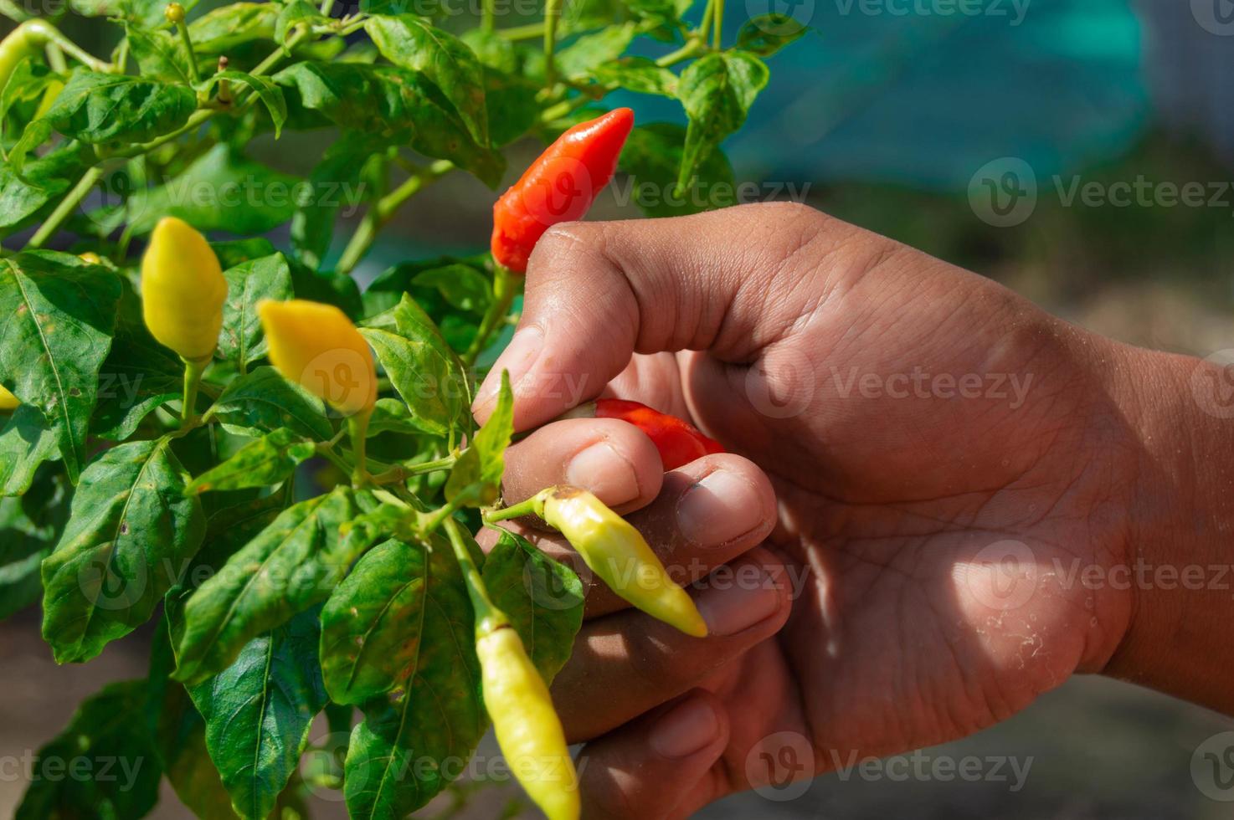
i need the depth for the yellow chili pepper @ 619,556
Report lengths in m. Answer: 0.24
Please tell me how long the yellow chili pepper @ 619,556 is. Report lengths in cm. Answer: 3
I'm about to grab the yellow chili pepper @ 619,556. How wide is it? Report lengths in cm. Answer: 1
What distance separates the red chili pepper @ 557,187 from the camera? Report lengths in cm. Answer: 31
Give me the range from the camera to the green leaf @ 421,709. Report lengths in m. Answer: 0.25
